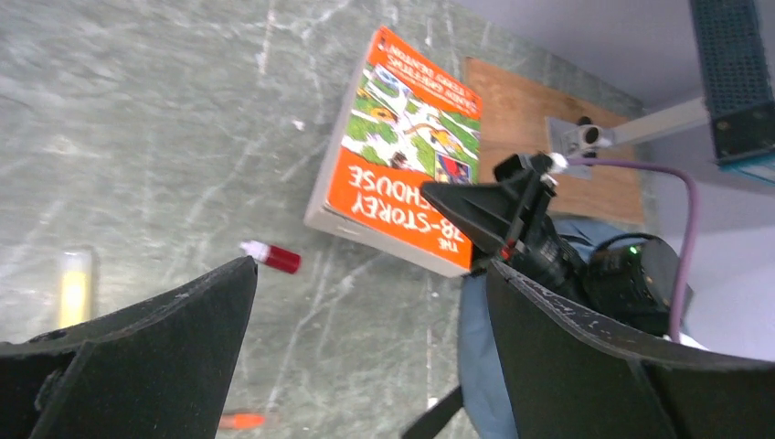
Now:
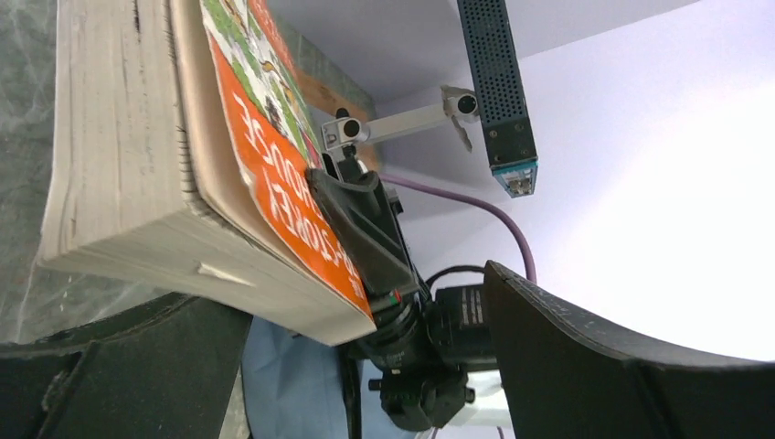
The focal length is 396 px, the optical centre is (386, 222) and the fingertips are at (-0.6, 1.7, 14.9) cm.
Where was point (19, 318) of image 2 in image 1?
[327, 268]
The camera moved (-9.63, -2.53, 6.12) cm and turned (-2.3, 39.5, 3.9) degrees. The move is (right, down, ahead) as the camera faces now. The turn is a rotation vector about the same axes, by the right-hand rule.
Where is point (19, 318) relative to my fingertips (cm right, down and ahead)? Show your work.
Match in image 1: (327, 268)
Lens distortion: too large to triangulate
Depth ≈ 23.8 cm
Right of the camera ≈ -22.4 cm
Down from the camera ≈ 5.9 cm
From the fingertips = (right, down, depth) - fingertips = (-22.4, 5.9, 23.8) - (-0.6, 1.7, 14.9) = (-21.8, 4.2, 8.9) cm
If I closed now, would that point be between the fingertips? no
